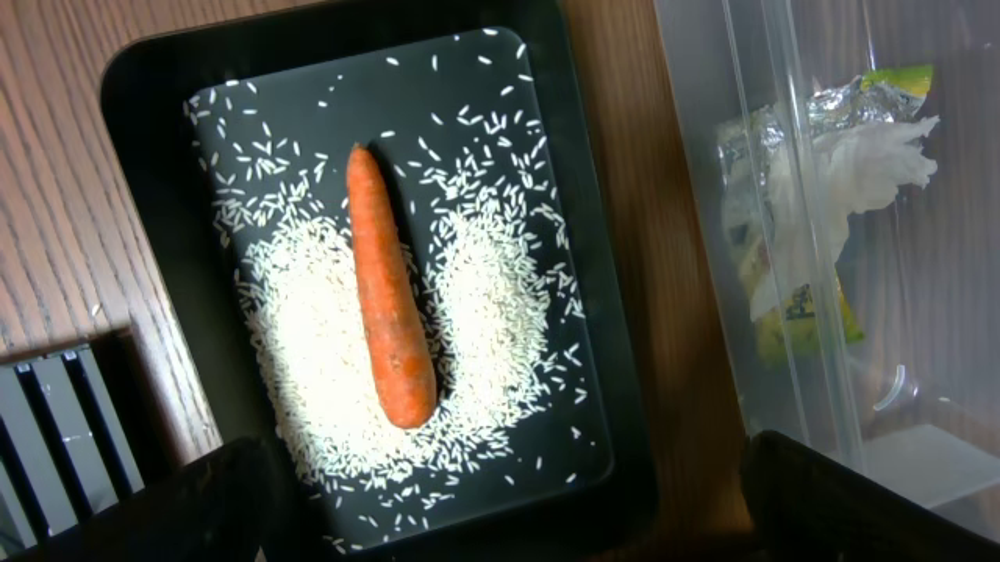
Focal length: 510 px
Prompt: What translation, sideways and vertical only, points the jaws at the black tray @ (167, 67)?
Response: Left: 0.142 m, up: 0.060 m

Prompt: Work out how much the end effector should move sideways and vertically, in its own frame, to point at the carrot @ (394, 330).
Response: Left: 0.050 m, down: 0.054 m

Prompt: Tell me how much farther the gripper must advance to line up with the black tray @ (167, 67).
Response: 0.161 m

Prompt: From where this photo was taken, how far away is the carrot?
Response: 0.240 m

